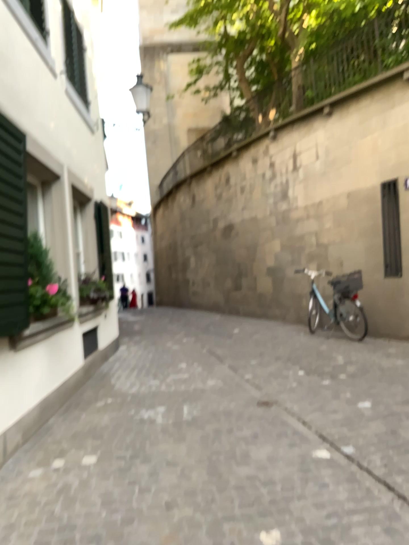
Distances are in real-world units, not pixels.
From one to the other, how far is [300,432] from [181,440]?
89 centimetres

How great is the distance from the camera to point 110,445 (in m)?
3.19

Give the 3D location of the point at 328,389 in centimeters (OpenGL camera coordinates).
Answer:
(108, -106, -398)

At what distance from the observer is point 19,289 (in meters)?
3.14

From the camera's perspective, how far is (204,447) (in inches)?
124

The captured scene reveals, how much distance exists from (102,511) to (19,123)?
267cm

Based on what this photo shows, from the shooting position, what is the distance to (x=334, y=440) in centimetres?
321

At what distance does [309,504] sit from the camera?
2410mm

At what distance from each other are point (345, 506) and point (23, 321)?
230cm

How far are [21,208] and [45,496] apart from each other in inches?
71.4

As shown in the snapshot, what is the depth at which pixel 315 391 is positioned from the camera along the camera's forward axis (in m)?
4.10

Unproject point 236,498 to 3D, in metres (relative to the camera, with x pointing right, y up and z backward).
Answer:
(0.18, -1.25, -2.48)

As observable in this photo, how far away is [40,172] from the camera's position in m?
4.62

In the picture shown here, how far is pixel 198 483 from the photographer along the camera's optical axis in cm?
265

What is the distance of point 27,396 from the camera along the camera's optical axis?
347cm

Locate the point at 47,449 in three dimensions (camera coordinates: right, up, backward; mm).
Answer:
(-1082, -1262, -3186)
